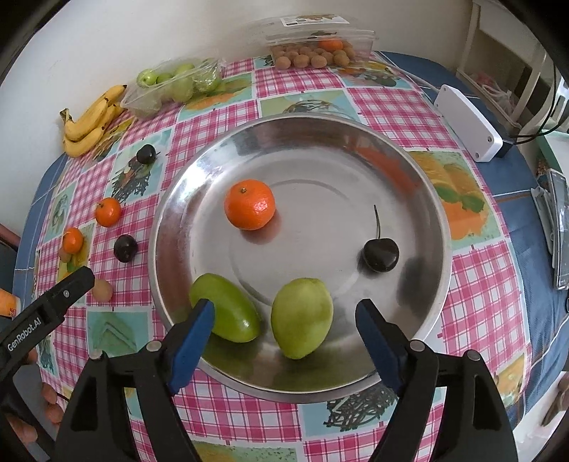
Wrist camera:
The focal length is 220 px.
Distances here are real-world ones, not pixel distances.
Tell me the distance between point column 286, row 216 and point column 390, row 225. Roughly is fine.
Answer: Close to 0.09 m.
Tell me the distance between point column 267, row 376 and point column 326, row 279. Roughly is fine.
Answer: Close to 0.08 m.
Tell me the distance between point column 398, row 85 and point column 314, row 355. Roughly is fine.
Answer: Close to 0.37 m.
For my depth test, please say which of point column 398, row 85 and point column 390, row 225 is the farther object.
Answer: That's point column 398, row 85.
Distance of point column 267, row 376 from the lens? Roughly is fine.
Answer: Roughly 0.12 m from the viewpoint.
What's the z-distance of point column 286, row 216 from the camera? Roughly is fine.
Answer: 0.19 m.
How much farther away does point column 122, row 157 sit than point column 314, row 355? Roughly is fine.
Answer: I'd say 0.12 m.
